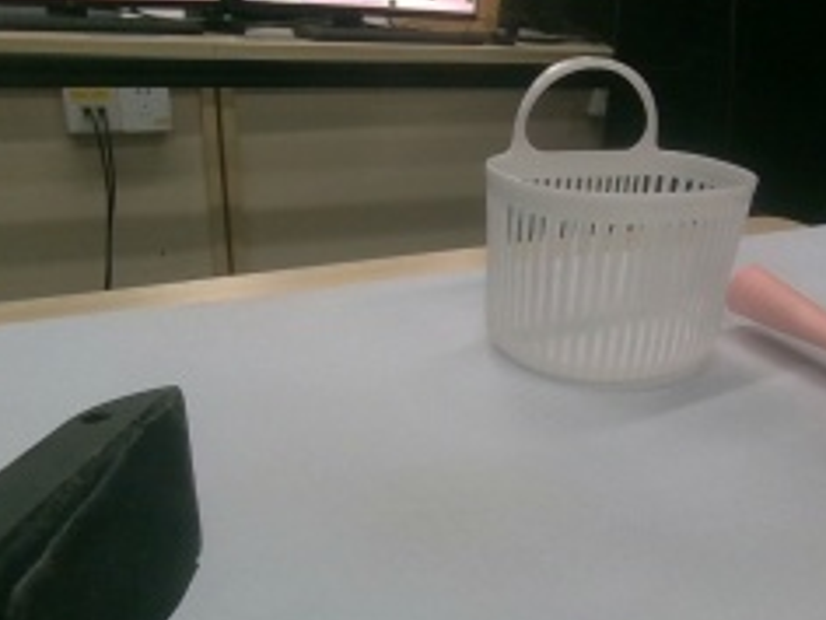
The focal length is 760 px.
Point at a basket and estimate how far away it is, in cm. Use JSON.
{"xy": [614, 222], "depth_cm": 32.5}
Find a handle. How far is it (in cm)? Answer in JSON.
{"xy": [586, 61], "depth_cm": 38.3}
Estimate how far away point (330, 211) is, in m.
1.573
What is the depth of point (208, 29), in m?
1.490
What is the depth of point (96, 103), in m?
1.270
